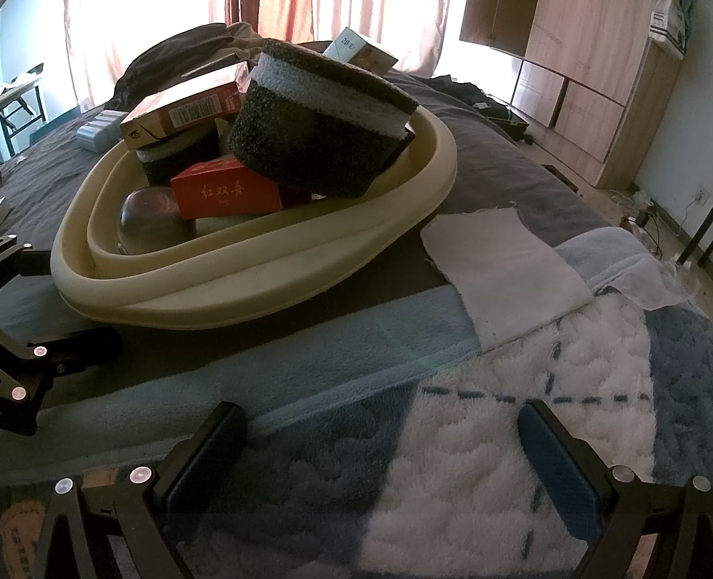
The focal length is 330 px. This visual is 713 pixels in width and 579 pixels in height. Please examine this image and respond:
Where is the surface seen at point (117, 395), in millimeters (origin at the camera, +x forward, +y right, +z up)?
(109, -102, -42)

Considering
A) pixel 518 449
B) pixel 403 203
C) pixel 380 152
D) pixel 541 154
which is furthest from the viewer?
pixel 541 154

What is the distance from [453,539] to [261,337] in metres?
0.10

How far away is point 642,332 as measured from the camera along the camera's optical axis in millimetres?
121

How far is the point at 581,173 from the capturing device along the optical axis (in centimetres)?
135.0

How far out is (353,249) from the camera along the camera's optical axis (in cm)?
12.8

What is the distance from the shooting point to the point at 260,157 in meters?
0.11

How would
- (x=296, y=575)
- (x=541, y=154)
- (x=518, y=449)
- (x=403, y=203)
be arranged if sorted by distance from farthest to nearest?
(x=541, y=154) → (x=403, y=203) → (x=518, y=449) → (x=296, y=575)

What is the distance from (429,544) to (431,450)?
3.2 cm

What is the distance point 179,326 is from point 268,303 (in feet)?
0.13

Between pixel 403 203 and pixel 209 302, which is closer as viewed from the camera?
pixel 209 302

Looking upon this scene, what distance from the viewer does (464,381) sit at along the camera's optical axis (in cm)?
11.6

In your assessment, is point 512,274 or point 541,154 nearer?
point 512,274

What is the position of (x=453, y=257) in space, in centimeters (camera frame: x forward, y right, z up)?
(16.0, 4.7, 1.6)

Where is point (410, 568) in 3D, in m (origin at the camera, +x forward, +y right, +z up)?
(0.075, 0.015, -0.085)

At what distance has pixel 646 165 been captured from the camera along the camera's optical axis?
1.24 metres

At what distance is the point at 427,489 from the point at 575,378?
75 millimetres

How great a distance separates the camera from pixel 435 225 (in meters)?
0.18

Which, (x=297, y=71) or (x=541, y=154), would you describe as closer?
(x=297, y=71)

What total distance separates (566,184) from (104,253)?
1.53m

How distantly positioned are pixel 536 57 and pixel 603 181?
2.620 ft

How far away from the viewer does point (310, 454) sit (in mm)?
102

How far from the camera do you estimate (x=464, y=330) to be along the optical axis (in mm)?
131
